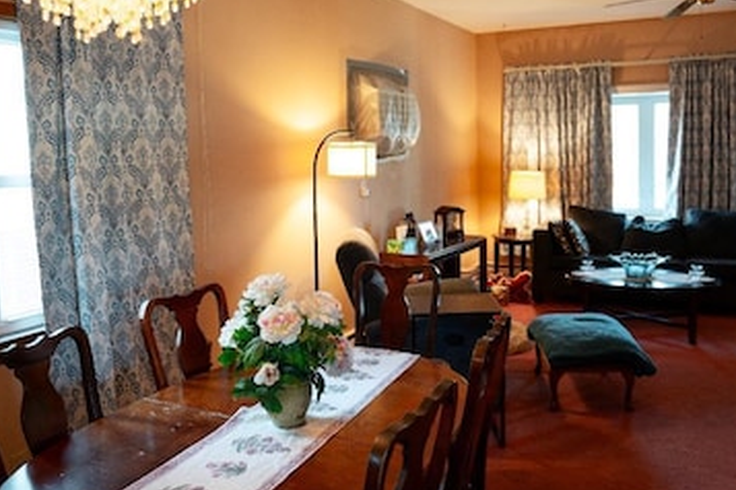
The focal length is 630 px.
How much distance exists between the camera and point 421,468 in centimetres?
130

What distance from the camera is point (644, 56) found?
6.11 meters

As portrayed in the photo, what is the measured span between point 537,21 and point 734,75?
1942 mm

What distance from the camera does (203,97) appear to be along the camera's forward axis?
132 inches

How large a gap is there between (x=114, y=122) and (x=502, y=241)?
472cm

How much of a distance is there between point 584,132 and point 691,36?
1.36 m

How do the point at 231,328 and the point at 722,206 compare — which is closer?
the point at 231,328

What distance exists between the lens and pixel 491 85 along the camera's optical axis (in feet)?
22.8

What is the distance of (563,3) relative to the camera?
535 centimetres

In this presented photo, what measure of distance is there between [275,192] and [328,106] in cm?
83

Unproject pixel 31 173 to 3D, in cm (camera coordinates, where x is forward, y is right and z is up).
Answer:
(254, -131, 29)

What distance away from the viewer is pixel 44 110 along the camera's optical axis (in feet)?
8.37

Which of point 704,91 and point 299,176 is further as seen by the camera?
point 704,91

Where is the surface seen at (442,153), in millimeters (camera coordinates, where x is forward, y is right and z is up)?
(6273, 759, 934)

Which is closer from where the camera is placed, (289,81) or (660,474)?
(660,474)

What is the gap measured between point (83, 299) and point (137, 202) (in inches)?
19.2

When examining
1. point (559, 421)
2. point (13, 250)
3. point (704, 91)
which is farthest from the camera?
point (704, 91)

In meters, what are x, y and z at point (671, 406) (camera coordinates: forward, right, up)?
(3.57, 1.73, -0.91)

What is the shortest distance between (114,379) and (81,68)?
135 cm

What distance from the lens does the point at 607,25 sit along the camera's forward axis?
6.23 m

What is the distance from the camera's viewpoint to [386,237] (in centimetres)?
531

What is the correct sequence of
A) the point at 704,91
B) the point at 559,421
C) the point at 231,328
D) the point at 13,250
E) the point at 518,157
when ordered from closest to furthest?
the point at 231,328, the point at 13,250, the point at 559,421, the point at 704,91, the point at 518,157

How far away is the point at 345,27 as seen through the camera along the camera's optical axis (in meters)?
4.54
